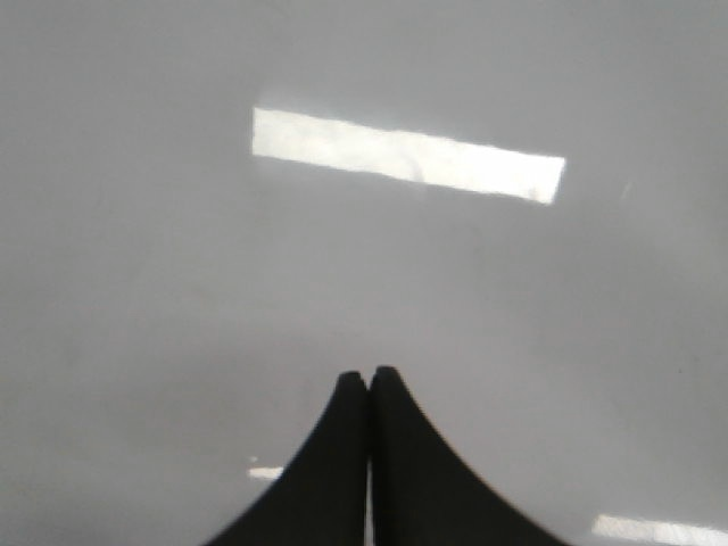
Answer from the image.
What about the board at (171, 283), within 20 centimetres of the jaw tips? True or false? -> true
